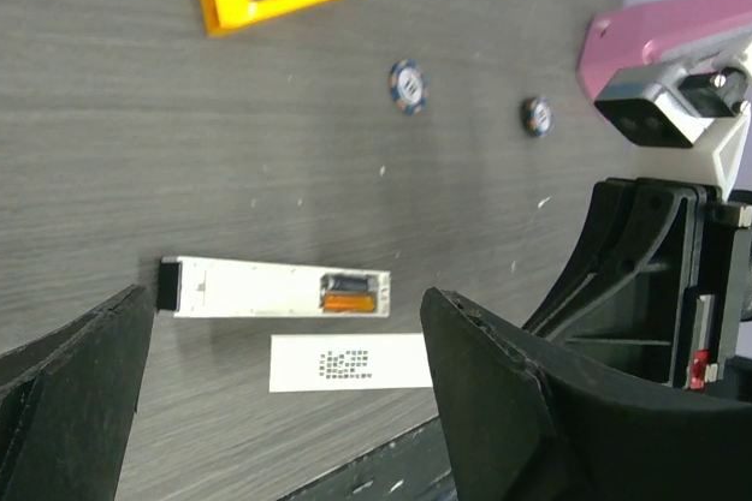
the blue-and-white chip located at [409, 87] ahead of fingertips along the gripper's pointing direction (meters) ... 0.258
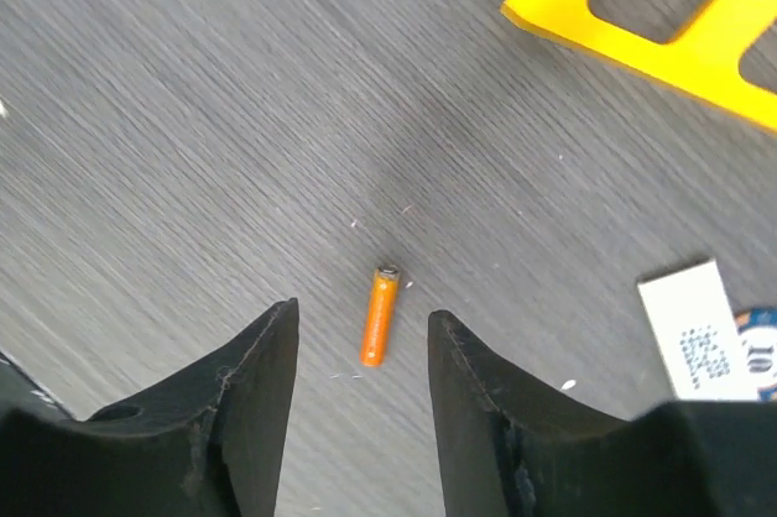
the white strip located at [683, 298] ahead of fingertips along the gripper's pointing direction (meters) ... 0.038
